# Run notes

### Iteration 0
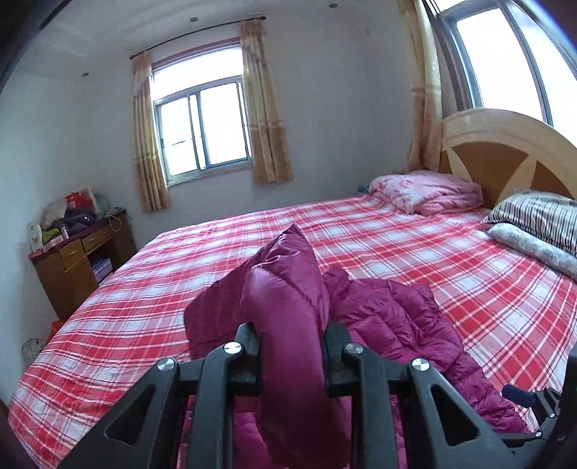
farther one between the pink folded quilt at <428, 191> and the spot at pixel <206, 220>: spot at pixel <206, 220>
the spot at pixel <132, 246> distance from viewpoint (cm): 209
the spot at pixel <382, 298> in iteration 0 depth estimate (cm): 37

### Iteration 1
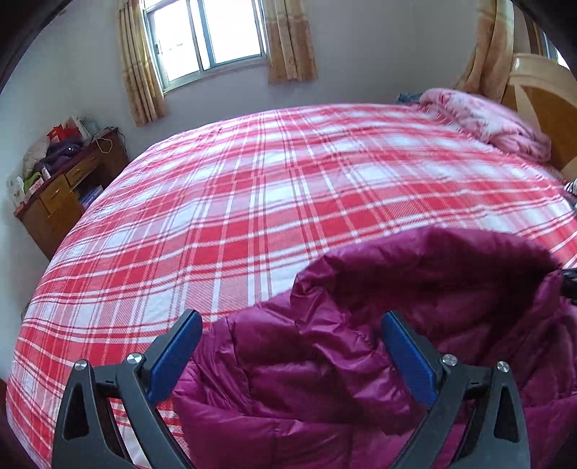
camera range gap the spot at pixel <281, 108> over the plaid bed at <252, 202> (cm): 123
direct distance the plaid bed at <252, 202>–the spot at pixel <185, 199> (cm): 15

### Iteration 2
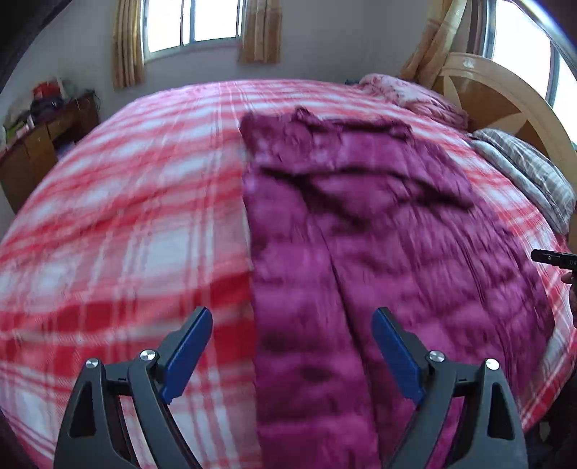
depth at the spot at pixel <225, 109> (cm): 51
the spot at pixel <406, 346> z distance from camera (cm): 7
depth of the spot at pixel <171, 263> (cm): 18
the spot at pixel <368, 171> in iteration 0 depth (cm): 213
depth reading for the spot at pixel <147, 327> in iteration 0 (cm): 44
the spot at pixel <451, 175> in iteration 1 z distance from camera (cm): 33
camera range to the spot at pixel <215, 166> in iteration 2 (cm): 29
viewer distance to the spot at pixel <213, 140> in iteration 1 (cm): 66
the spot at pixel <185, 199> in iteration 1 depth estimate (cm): 38
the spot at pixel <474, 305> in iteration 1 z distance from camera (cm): 12
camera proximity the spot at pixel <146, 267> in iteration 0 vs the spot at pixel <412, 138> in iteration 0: spot at pixel <146, 267> in iteration 0
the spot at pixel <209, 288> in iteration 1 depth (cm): 23
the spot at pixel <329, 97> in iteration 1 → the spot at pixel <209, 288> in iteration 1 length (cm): 184
